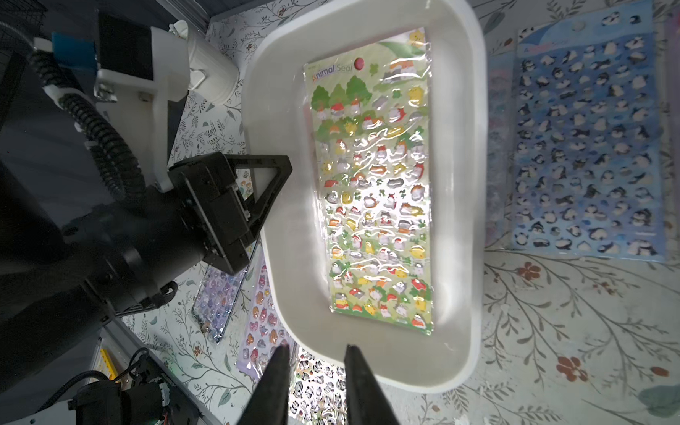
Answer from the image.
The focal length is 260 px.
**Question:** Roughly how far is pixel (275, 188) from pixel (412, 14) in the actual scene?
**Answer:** Best guess: 14.4 cm.

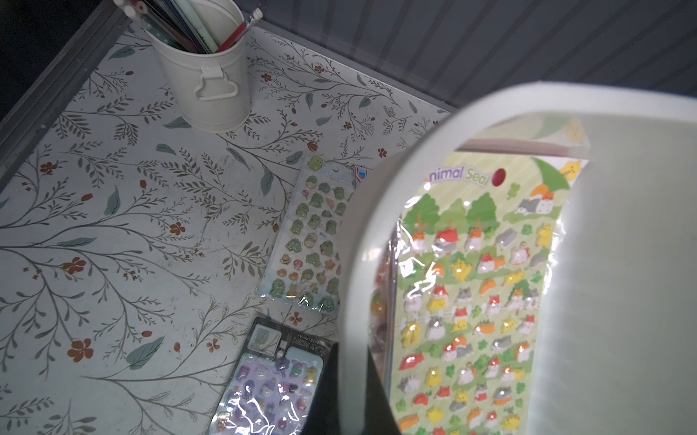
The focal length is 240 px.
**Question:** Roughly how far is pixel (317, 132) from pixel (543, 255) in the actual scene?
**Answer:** Best guess: 32.2 cm.

